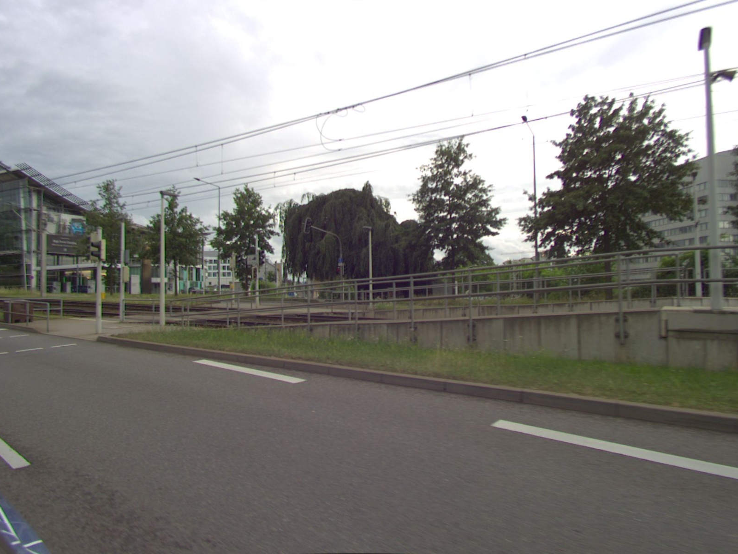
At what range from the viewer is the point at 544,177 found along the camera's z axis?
29.1 m

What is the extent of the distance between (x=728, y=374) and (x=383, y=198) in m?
37.1

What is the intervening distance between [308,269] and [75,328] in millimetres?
24998

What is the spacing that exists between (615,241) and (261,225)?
29.2 m

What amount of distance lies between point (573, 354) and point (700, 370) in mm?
1653

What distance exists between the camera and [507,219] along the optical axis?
100ft

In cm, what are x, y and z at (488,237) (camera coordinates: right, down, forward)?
(863, -273, 3345)

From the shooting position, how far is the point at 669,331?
6.73 metres

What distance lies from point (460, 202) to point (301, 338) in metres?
24.1

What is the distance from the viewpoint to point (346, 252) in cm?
3924

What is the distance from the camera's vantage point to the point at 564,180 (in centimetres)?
3170

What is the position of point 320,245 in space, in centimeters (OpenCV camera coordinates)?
(-384, -243, 3633)

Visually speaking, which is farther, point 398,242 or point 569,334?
point 398,242

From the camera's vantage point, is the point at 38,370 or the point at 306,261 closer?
the point at 38,370

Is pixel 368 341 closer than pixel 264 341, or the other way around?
pixel 368 341

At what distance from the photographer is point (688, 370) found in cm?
621

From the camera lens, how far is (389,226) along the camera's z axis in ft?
126

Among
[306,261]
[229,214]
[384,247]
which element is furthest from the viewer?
[229,214]

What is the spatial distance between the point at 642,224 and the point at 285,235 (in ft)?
89.5

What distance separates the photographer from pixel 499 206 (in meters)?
31.7

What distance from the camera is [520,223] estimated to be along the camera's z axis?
1193 inches

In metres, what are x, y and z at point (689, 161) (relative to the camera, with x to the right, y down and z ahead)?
(17.46, -6.12, 25.38)

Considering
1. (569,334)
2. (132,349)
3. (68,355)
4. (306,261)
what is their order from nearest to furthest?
(569,334) → (68,355) → (132,349) → (306,261)
